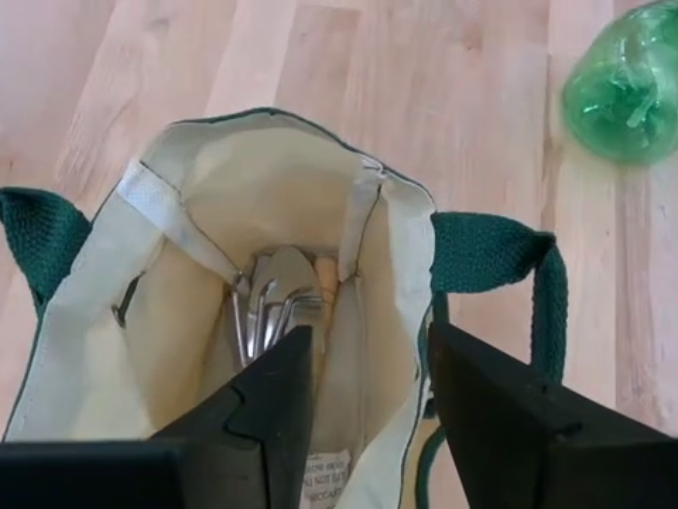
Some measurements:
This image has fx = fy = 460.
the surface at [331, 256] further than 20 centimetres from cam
Yes.
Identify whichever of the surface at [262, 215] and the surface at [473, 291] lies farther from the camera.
The surface at [262, 215].
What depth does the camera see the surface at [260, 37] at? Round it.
34 centimetres.
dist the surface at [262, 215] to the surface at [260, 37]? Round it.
18 centimetres.
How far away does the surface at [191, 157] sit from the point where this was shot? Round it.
16 centimetres.
